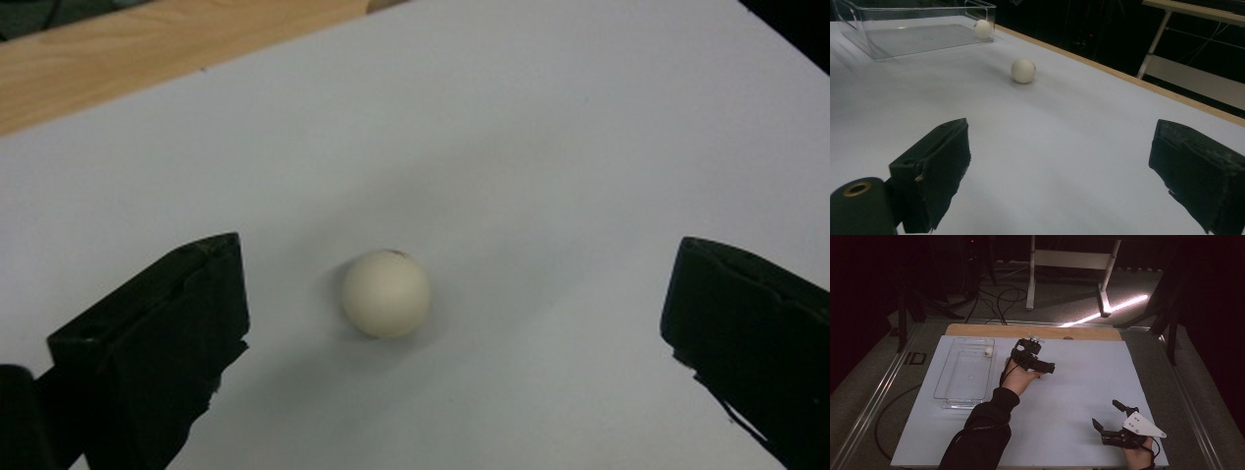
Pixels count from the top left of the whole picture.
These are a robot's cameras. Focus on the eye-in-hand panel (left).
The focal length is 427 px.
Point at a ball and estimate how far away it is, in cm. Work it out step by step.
Location: (386, 294)
Edge pixels: (339, 294), (431, 294)
Size in the image = 431 − 339 = 92 px
True size ≈ 4.1 cm
Depth = focal length × true size / size in the image = 427 × 4.1 / 92 = 19.0 cm
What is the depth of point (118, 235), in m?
0.214
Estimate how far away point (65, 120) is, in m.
0.237
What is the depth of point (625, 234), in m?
0.245
